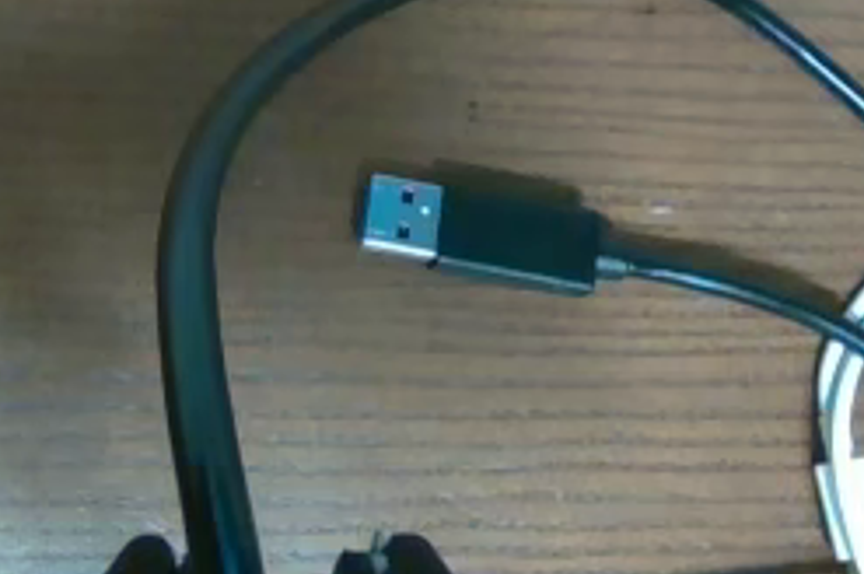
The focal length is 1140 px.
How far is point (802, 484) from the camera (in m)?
0.200
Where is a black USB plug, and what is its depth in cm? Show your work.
Position in the image: (477, 225)
Endpoints: (358, 201), (603, 256)
Size in the image = sqrt((603 - 358)**2 + (256 - 201)**2) = 251 px
Actual size ~ 4.3 cm
Depth = focal length * actual size / size in the image = 1140 * 4.3 / 251 = 19.5 cm
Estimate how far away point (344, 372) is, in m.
0.186
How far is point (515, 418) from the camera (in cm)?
19.1
